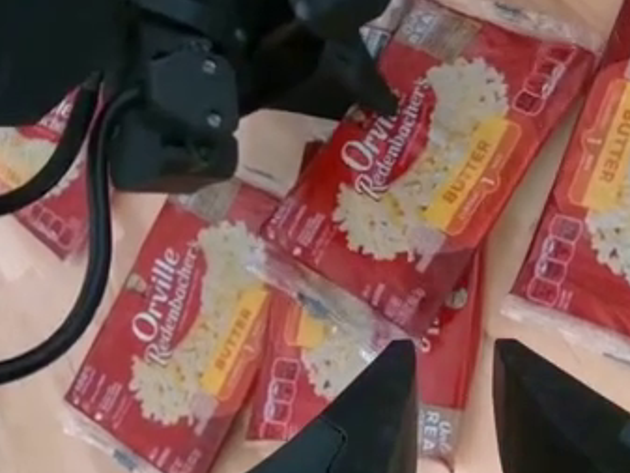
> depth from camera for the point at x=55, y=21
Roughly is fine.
About 17 cm
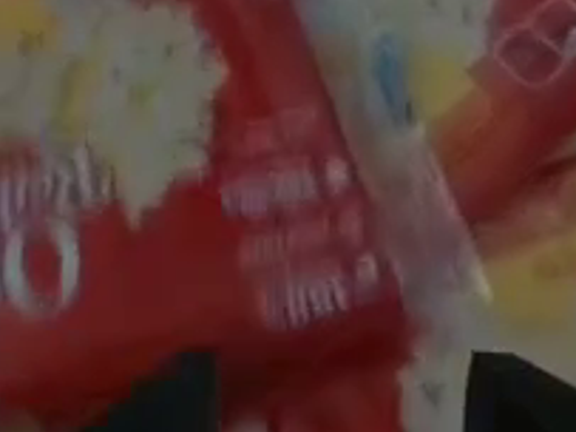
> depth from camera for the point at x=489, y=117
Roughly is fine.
About 19 cm
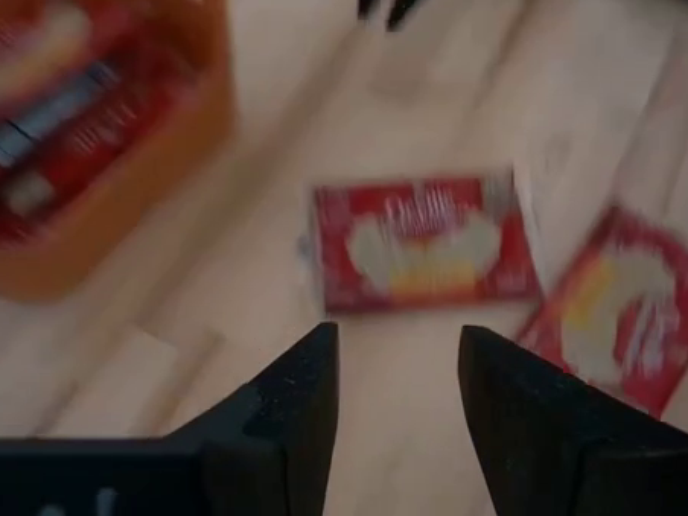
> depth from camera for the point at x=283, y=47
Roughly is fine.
About 45 cm
